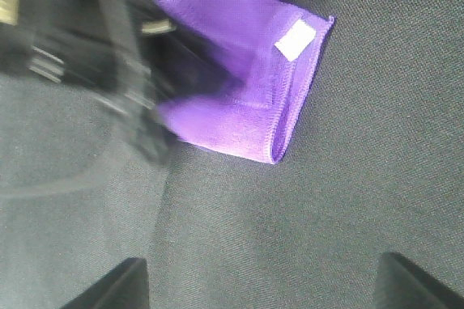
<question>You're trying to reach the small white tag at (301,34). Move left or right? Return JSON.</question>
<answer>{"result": "right"}</answer>
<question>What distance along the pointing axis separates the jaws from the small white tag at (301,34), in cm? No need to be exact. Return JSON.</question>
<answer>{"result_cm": 22}</answer>
